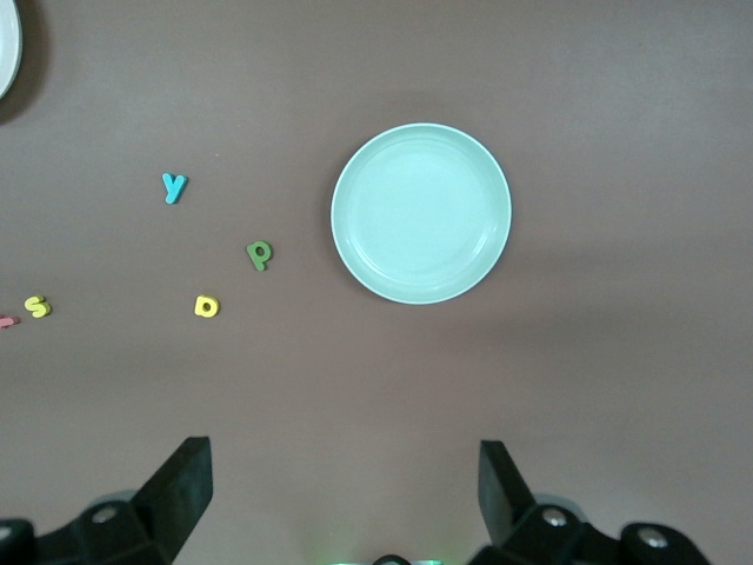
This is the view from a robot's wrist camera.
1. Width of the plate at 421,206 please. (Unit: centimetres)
20
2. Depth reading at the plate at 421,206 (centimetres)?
52
